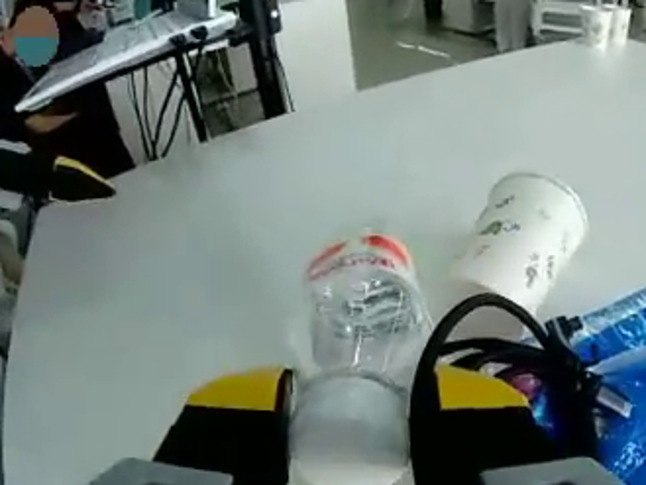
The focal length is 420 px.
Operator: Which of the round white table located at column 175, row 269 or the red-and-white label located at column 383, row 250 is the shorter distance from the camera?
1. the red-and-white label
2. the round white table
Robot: 1. the red-and-white label
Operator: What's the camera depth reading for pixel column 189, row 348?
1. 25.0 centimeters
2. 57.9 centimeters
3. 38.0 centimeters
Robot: 1. 25.0 centimeters
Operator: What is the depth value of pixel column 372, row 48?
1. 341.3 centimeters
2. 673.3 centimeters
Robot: 1. 341.3 centimeters
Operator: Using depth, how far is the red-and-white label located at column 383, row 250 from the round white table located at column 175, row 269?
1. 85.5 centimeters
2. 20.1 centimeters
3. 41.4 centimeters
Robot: 2. 20.1 centimeters
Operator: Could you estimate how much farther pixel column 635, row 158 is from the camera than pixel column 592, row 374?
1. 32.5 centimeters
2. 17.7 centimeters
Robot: 2. 17.7 centimeters
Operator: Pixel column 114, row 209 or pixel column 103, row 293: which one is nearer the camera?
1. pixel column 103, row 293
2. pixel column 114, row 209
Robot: 1. pixel column 103, row 293
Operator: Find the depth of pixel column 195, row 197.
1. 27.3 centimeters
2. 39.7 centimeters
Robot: 2. 39.7 centimeters
